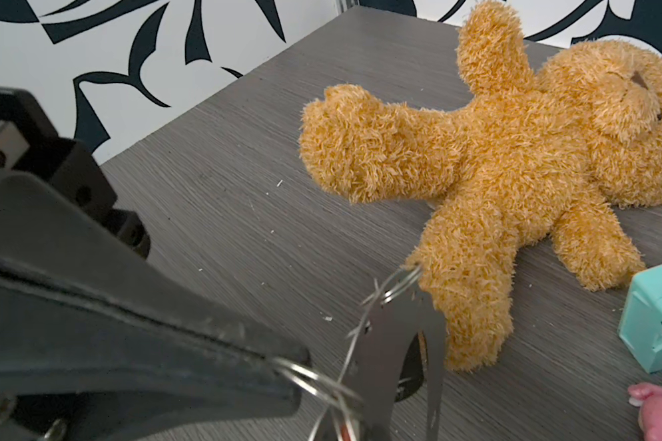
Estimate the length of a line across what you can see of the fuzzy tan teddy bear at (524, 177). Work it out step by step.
Actual size ≈ 19.4 cm
Edges: (458, 66), (592, 289)
Size in the image = √((592 - 458)² + (289 - 66)²) = 260 px
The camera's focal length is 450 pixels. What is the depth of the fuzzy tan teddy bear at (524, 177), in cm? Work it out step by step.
Depth = focal length · actual size / size in the image = 450 · 19.4 / 260 = 33.6 cm
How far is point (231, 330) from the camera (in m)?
0.10
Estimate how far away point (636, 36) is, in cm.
54.3
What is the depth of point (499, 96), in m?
0.35
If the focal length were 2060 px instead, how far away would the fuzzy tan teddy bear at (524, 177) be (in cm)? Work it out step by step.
Depth = focal length · actual size / size in the image = 2060 · 19.4 / 260 = 153.7 cm
